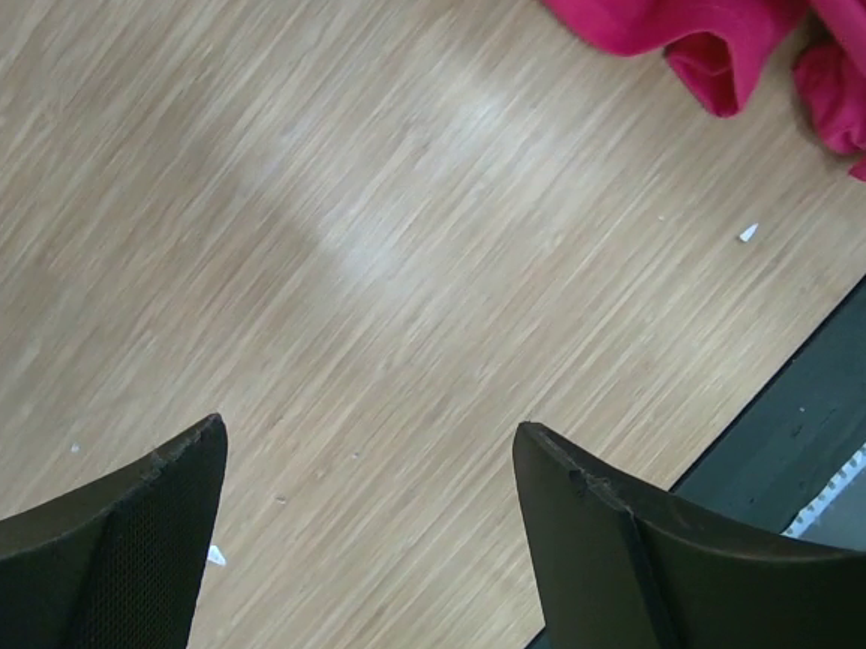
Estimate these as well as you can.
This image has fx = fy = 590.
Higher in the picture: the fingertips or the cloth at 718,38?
The cloth at 718,38 is higher in the picture.
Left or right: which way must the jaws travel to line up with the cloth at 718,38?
Right, no doubt.
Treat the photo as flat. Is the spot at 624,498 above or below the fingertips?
In the photo, the spot at 624,498 is below the fingertips.
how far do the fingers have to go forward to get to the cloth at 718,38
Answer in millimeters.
About 203 mm, forward only.
